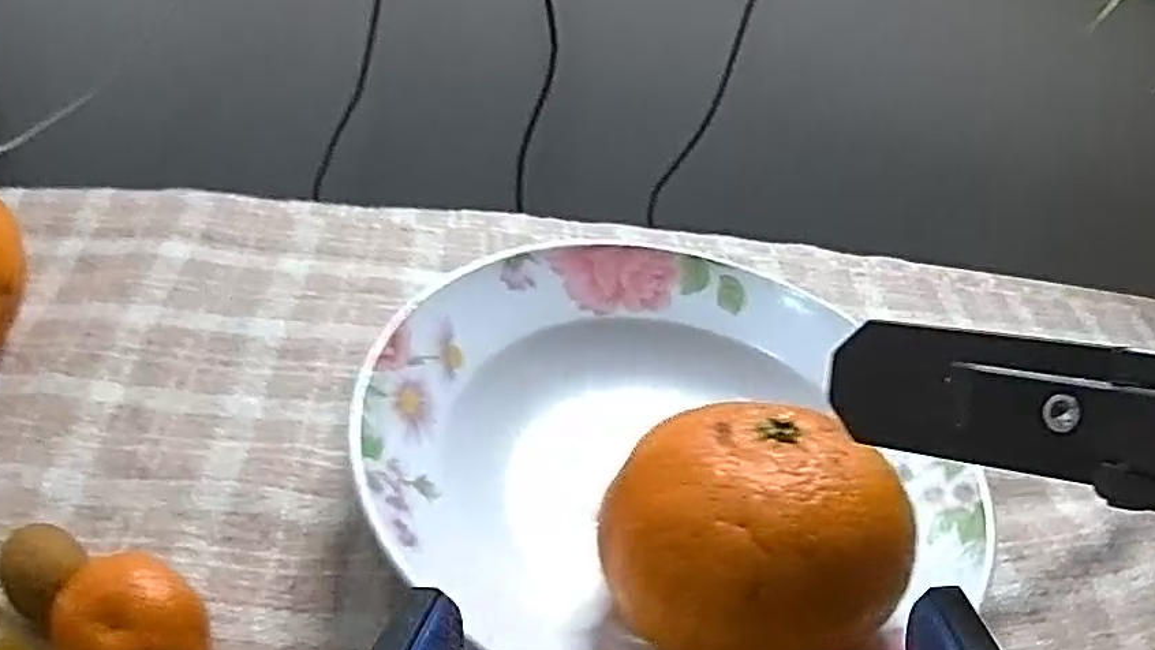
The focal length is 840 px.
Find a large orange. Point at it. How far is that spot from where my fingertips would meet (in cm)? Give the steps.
Where the fingertips would meet: at (685, 602), depth ~ 13.1 cm
Large orange: at (751, 533), depth ~ 16.1 cm
Forward = object depth - fingertip depth = 16.1 - 13.1 = 3.0 cm
Right of the fingertips ~ 1.3 cm
Down from the fingertips ~ -0.6 cm
Total distance = sqrt(forward**2 + right**2 + down**2) = sqrt(3.0**2 + 1.3**2 + (-0.6)**2) = 3.3 cm
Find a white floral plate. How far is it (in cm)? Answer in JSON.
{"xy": [500, 403], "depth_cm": 24.3}
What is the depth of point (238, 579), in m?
0.19
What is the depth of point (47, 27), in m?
0.36
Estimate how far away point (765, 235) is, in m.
0.54
